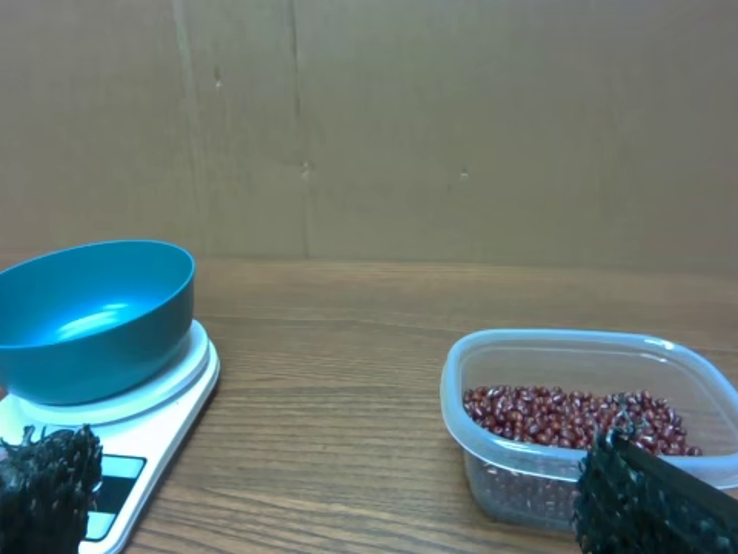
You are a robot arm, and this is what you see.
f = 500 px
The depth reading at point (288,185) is 62 centimetres.
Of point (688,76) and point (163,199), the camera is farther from point (163,199).
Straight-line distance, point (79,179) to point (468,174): 51 centimetres.
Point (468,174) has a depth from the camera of 58 centimetres.
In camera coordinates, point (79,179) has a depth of 65 centimetres.
